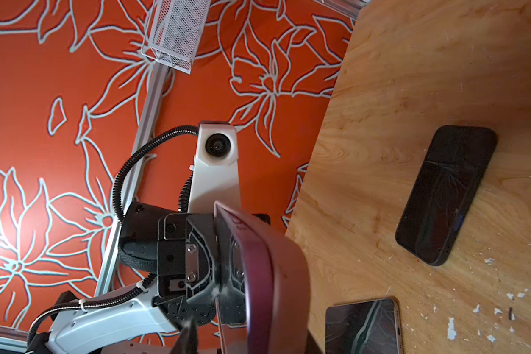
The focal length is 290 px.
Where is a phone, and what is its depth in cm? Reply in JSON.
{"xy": [461, 149], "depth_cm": 31.8}
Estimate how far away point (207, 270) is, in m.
0.21
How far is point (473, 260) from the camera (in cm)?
28.2
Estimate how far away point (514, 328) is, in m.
0.24
